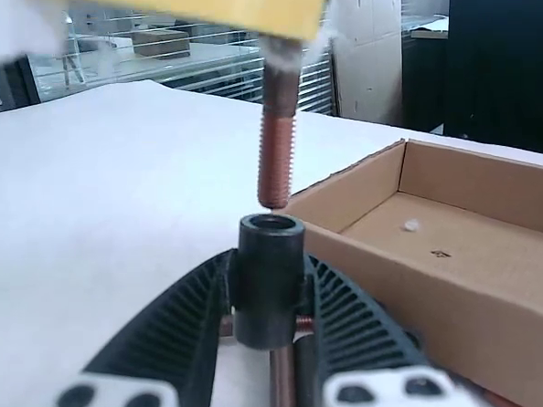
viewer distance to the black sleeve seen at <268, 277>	12.0 cm
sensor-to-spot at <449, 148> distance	27.3 cm
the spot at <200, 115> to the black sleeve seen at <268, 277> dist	44.9 cm
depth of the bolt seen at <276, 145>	11.4 cm
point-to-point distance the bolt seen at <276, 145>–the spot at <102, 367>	6.7 cm
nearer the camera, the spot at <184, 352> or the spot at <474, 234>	the spot at <184, 352>
